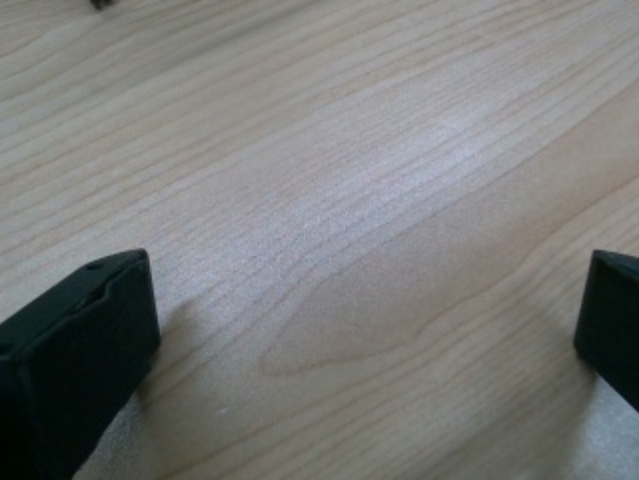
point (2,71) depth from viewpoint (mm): 132
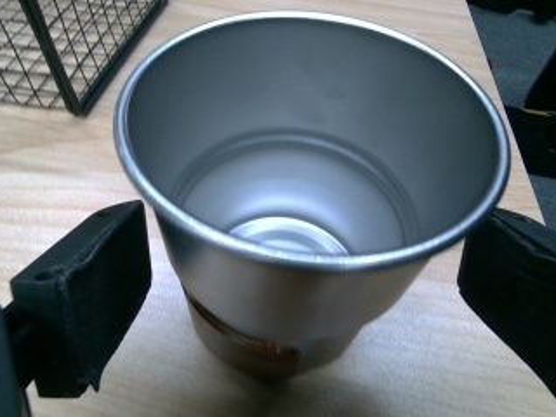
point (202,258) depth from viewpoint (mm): 63
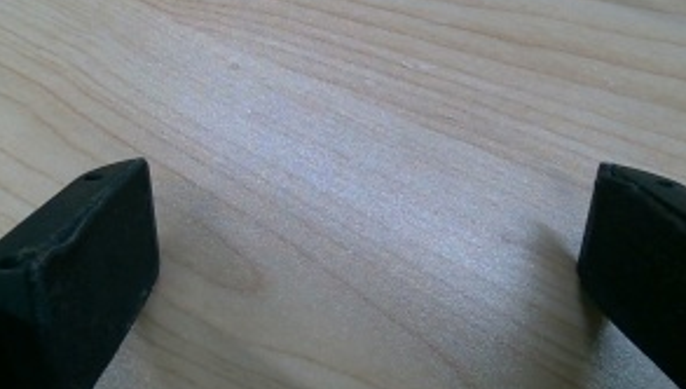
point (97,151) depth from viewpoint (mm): 109
